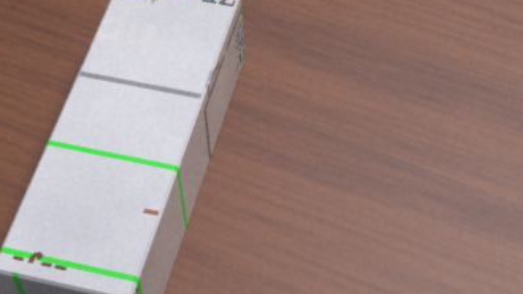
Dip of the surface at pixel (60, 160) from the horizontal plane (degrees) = 0
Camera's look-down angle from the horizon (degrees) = 54
